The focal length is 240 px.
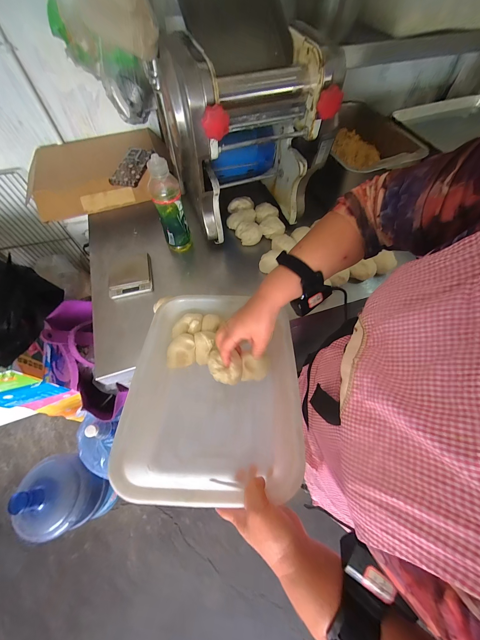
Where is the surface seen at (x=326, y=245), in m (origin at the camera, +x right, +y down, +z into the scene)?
(0.122, -0.105, 0.336)

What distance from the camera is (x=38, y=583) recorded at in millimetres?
947

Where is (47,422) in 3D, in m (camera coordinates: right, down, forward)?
(-0.964, 0.513, 1.194)

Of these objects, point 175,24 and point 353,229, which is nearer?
point 353,229

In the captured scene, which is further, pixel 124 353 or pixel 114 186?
pixel 114 186

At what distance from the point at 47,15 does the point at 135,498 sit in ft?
3.29

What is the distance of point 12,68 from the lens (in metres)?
0.61

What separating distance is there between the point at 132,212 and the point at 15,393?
2.159 ft

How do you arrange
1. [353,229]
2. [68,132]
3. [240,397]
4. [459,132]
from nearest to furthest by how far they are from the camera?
[353,229] < [240,397] < [68,132] < [459,132]

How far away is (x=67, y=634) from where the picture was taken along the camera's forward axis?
2.890 feet

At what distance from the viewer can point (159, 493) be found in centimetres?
30.0

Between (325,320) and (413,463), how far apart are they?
18.01 inches

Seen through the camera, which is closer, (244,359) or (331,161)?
(244,359)

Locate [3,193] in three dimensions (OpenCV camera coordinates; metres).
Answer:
(-0.823, -0.442, 0.829)

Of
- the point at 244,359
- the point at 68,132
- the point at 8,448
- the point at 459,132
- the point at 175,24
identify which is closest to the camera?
the point at 244,359

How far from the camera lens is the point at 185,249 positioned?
66.5cm

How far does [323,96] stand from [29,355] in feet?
3.11

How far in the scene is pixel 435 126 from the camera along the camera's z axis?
88.9cm

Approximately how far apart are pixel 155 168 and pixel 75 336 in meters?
0.44

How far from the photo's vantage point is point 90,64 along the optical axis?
23.26 inches

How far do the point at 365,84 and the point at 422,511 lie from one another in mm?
1204

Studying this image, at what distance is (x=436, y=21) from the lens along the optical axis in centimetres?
61.4

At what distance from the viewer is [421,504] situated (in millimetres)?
166
